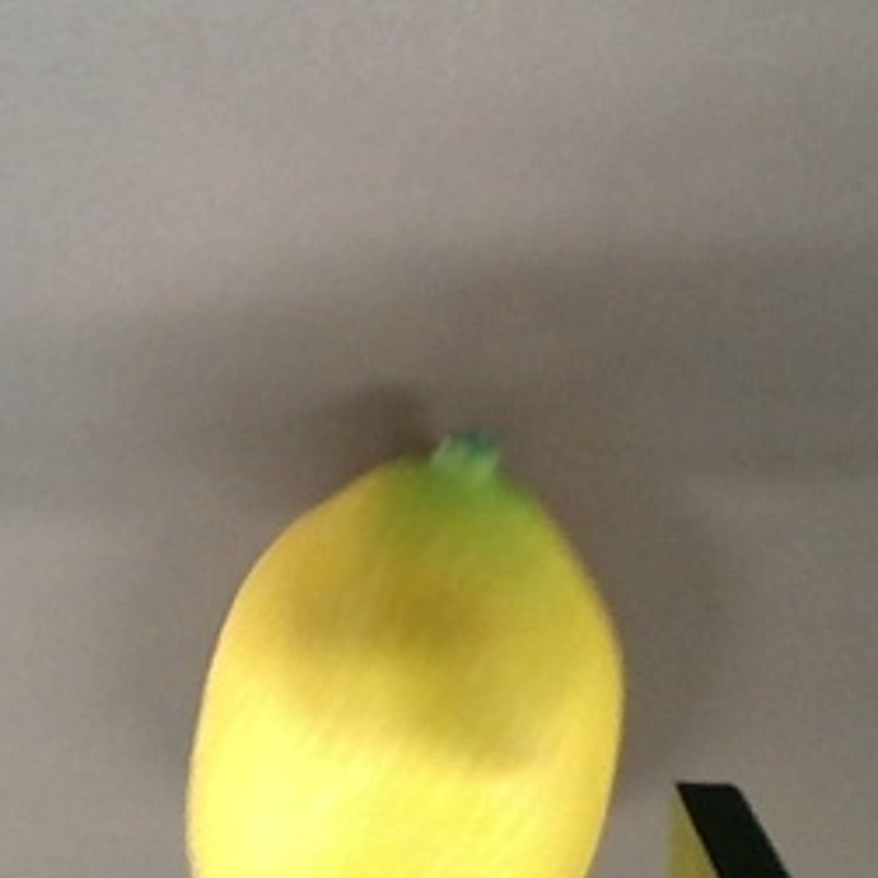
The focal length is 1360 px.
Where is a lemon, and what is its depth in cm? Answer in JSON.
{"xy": [411, 750], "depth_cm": 17.9}
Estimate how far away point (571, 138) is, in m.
0.20
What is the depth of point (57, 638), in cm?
24.8
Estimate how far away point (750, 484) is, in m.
0.22
